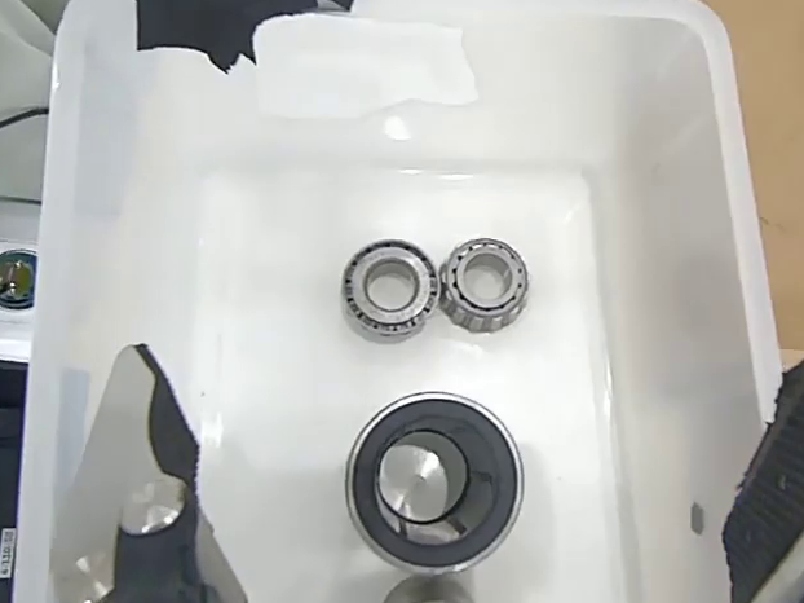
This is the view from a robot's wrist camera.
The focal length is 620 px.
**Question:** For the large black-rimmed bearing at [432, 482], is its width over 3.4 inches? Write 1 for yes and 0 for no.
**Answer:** 0

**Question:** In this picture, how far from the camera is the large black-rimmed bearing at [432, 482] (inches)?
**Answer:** Its depth is about 9.5 inches.

